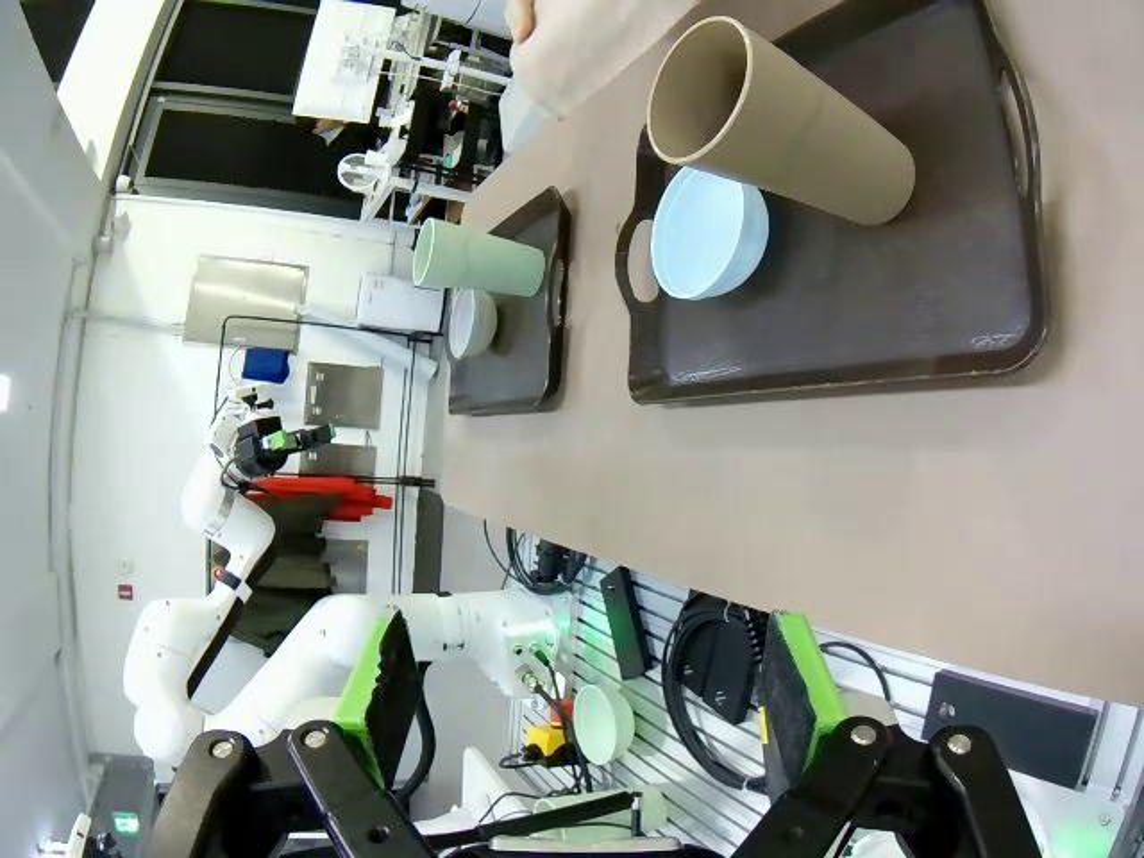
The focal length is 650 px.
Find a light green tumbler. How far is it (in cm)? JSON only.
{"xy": [454, 258], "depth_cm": 75.7}
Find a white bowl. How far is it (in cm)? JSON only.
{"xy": [474, 308], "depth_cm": 91.2}
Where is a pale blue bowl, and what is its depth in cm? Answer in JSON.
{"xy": [712, 222], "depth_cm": 46.4}
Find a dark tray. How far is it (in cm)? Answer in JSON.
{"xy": [932, 295], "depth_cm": 34.7}
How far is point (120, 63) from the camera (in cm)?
297.3
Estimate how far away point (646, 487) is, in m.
0.612
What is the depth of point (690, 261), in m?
0.479
